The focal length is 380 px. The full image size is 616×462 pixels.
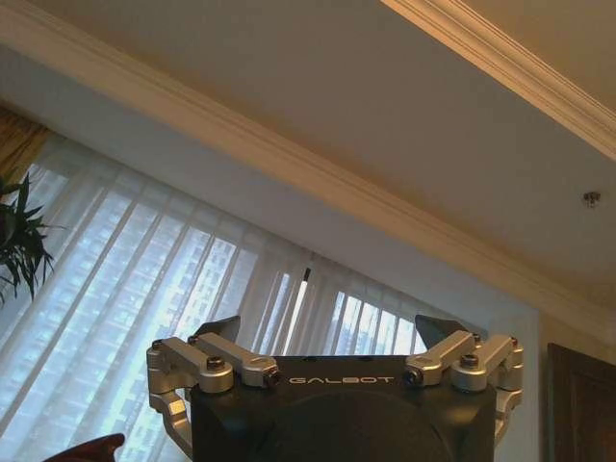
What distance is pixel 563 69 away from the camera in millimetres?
1394

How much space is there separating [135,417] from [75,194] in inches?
56.49

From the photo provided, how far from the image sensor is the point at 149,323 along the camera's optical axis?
2357 millimetres

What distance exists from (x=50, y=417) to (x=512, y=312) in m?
2.88

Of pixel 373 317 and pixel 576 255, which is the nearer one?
pixel 576 255

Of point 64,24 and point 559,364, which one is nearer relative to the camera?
point 64,24

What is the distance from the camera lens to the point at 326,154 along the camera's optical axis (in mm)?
2056

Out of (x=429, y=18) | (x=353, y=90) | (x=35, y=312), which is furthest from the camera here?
(x=35, y=312)

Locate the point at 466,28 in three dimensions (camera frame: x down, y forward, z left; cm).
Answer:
(-70.5, 128.7, -54.3)

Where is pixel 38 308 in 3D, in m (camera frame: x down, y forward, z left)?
(0.428, 2.153, 1.540)

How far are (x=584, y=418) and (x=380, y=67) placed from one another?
2.25m

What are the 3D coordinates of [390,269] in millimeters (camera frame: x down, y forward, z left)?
(245, 2583, -561)

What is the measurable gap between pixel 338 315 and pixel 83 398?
174.3 centimetres

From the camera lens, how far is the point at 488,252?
92.40 inches

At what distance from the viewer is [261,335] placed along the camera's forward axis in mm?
2630

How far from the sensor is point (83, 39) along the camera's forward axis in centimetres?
181.6

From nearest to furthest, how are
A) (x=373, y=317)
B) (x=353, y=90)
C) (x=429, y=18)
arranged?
1. (x=429, y=18)
2. (x=353, y=90)
3. (x=373, y=317)

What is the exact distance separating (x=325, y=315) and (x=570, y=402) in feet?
5.28

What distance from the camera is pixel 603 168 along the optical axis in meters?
1.57

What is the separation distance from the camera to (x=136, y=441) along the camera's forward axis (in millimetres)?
2127

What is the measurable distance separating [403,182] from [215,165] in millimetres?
1033

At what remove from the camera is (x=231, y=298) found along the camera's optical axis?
2.62 metres

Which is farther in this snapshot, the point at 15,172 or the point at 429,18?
the point at 15,172
